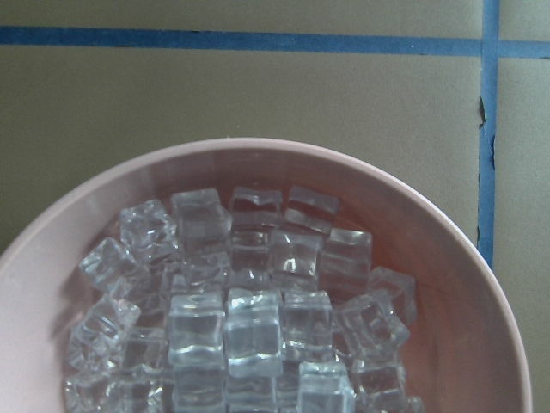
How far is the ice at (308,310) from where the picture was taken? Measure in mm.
Approximately 178 millimeters

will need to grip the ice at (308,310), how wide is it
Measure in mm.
Approximately 21 millimeters

